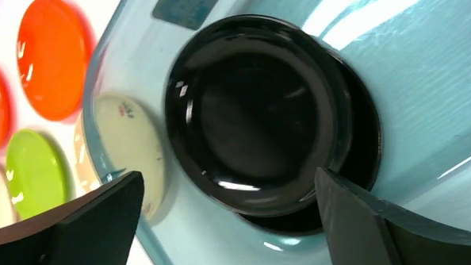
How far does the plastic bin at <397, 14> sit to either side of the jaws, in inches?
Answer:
4 inches to the right.
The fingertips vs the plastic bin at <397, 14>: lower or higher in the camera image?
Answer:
Lower.
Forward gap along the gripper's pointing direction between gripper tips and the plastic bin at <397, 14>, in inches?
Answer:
About 4 inches.
